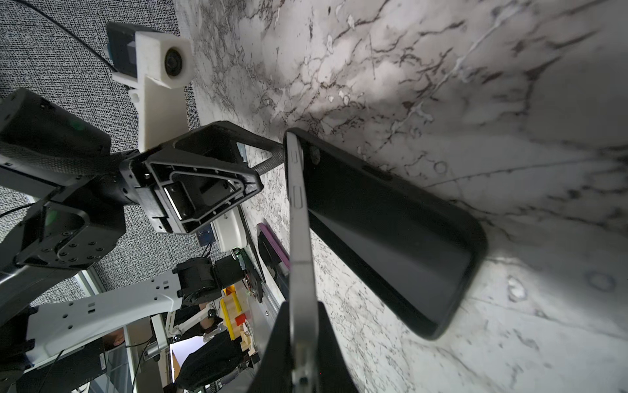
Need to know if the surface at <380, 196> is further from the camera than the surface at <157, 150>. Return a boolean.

False

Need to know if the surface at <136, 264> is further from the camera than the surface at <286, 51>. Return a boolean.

True

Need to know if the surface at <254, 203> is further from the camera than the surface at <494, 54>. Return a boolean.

True

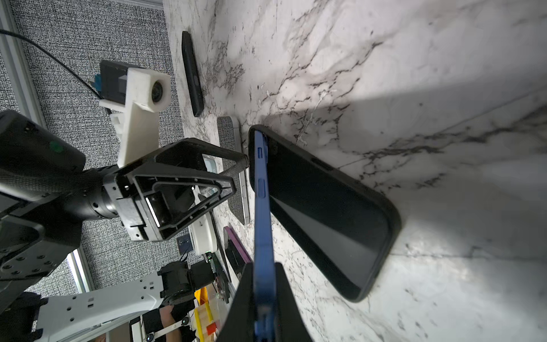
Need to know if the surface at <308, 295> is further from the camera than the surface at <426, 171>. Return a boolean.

True

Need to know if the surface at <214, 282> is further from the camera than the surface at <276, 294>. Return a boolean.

True

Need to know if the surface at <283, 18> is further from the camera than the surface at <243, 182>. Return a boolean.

False

